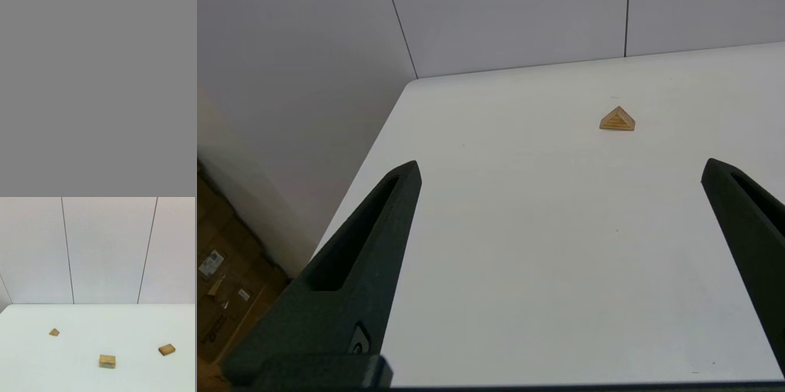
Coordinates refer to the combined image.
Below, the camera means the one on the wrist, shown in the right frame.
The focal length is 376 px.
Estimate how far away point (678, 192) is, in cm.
41.7
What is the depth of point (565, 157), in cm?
48.7
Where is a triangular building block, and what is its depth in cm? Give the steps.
Position in the image: (617, 119)
Edges: (603, 116), (633, 119)
Size in the image = sqrt((633 - 603)^2 + (119 - 116)^2) = 30 px
Actual size ≈ 4.1 cm
Depth = focal length * actual size / size in the image = 376 * 4.1 / 30 = 51.4 cm
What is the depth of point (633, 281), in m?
0.34
